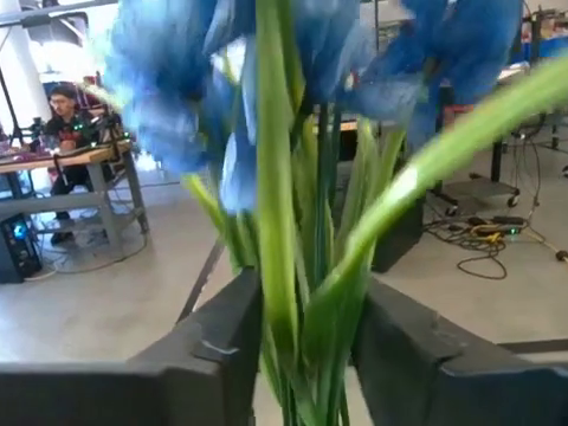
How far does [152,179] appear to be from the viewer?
497.7 cm

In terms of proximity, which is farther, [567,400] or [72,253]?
[72,253]

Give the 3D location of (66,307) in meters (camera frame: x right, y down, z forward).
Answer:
(-1.339, 0.580, 2.288)

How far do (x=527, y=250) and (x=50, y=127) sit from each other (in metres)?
3.440

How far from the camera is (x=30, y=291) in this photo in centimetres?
252.1

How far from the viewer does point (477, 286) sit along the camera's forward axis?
2057 mm

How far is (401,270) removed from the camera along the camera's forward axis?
2.305 m

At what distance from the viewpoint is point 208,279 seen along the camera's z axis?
2436 millimetres

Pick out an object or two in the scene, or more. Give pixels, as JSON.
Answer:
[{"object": "blue-cluster stem", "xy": [283, 238]}]

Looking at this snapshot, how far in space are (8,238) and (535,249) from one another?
347.6 centimetres

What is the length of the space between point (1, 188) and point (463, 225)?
3.685m

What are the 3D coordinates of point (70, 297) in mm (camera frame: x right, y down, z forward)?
(-1377, 545, 2395)

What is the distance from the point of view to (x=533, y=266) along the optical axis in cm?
217.6

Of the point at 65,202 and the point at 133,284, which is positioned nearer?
the point at 133,284

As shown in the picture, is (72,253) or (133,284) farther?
(72,253)

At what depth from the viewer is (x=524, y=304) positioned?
1.875 m

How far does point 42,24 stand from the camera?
3214mm

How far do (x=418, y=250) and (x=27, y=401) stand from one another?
2.650 meters
